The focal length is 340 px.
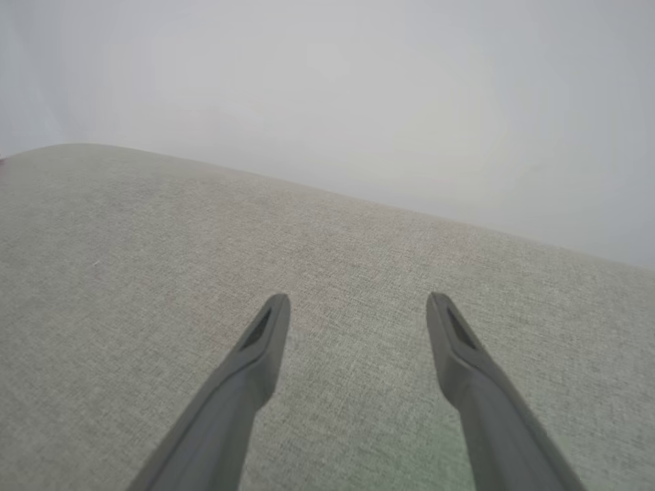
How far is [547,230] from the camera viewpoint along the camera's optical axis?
38.8 centimetres

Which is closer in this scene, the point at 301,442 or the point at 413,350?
the point at 301,442

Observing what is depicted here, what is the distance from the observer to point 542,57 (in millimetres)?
305

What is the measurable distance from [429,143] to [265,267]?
0.27 meters

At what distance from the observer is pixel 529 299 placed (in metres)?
0.21

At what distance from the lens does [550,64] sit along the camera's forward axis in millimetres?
305

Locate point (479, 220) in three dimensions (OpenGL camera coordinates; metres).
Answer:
(0.195, 0.031, -0.421)

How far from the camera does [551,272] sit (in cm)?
23.6

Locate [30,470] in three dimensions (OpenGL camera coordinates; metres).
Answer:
(-0.121, -0.092, -0.138)

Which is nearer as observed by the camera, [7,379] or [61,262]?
[7,379]

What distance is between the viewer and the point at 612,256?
366mm

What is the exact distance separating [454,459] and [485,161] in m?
0.34

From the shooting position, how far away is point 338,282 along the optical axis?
0.725 feet

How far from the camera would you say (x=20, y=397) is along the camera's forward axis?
0.538 ft

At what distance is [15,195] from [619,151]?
1.983 feet

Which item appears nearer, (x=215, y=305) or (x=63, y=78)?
(x=215, y=305)

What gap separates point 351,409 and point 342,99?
1.228 feet

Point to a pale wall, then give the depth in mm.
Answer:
(392, 89), 388 mm
